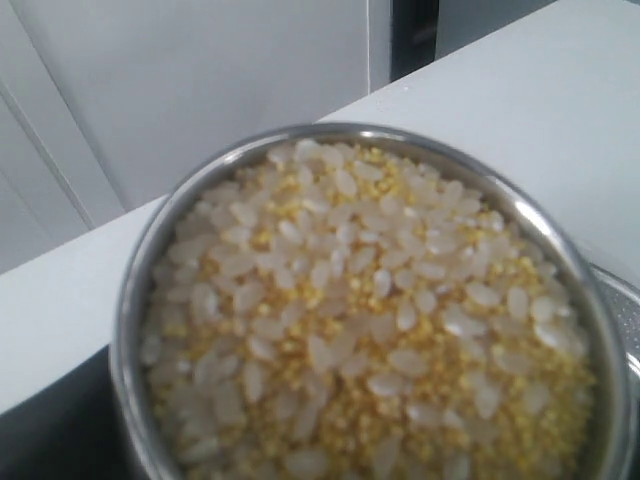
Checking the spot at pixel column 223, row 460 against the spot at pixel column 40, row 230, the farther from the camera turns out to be the spot at pixel column 40, row 230.
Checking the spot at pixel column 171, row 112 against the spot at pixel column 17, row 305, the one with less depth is the spot at pixel column 17, row 305.
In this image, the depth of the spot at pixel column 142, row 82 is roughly 718 mm.
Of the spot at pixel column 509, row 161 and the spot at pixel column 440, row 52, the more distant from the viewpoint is the spot at pixel column 440, row 52.
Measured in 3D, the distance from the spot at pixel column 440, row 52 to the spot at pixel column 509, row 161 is 561 mm.
